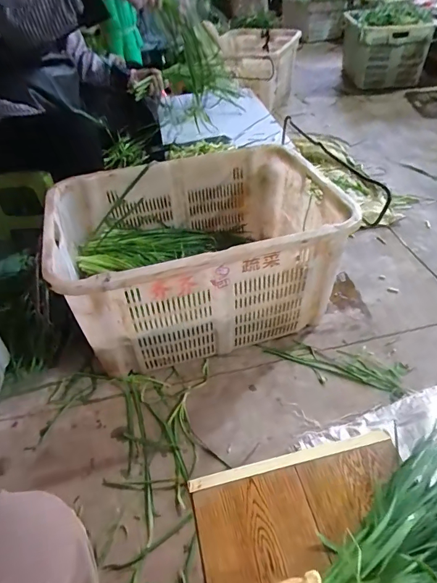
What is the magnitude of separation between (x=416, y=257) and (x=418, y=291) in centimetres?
18.6

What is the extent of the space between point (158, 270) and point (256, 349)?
43.8 centimetres

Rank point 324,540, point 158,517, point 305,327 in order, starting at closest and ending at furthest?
point 324,540 < point 158,517 < point 305,327

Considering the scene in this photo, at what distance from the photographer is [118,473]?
2.682 feet

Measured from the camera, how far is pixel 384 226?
146.9 cm

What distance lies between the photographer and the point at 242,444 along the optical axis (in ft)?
2.80

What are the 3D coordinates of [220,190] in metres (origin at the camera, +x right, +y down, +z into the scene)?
(0.007, -0.316, 1.214)

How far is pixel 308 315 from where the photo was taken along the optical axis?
3.440ft

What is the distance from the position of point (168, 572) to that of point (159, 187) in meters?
0.92

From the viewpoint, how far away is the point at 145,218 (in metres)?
1.18

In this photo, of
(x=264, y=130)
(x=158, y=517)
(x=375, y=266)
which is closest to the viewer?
(x=158, y=517)

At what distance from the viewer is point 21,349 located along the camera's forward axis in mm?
1180

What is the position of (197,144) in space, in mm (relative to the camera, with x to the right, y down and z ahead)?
(-65, -461, 1217)

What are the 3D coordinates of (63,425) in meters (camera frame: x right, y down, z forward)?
(-0.364, 0.315, 0.908)

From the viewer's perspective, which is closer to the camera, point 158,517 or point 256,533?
point 256,533

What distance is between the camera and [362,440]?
1.925ft

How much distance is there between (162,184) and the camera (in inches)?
44.16

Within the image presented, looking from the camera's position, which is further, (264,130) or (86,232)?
(264,130)

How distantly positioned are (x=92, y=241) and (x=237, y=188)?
477 mm

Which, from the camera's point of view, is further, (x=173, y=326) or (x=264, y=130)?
(x=264, y=130)

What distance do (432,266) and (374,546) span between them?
1066mm

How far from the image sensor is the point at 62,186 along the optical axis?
1015 millimetres

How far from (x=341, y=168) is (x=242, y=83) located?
2.683 feet
